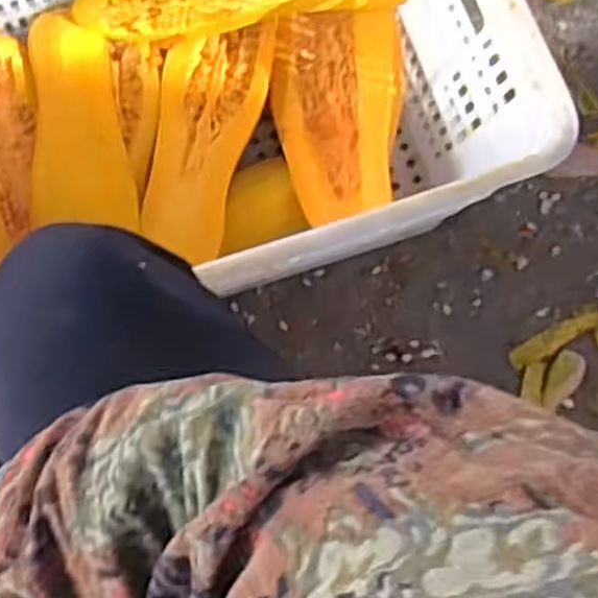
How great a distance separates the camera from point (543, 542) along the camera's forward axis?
8.38 inches

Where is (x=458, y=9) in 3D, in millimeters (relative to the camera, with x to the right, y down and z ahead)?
(139, -255, 686)

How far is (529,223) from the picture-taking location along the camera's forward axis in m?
0.904

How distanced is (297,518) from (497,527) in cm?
5.9

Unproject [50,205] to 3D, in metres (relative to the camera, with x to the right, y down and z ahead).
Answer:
(-0.240, -0.090, 0.726)

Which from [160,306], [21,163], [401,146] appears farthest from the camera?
[401,146]

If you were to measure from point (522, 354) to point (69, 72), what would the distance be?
55.6 centimetres

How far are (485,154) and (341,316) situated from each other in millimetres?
236

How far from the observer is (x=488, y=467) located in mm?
234

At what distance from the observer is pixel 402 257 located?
35.07 inches

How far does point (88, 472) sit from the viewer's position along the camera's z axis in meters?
0.311

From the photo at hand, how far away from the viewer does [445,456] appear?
24.5 cm

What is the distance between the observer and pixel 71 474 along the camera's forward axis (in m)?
0.312

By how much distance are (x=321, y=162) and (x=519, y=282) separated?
257mm

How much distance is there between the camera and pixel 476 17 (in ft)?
2.187

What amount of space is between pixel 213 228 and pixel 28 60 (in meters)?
0.263

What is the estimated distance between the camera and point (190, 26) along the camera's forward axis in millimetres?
772

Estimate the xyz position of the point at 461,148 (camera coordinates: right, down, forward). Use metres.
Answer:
(0.155, -0.149, 0.782)

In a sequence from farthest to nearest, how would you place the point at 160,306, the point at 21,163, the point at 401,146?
1. the point at 401,146
2. the point at 21,163
3. the point at 160,306

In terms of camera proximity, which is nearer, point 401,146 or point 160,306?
point 160,306

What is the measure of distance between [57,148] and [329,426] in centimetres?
56.2

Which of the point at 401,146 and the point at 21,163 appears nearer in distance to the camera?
the point at 21,163
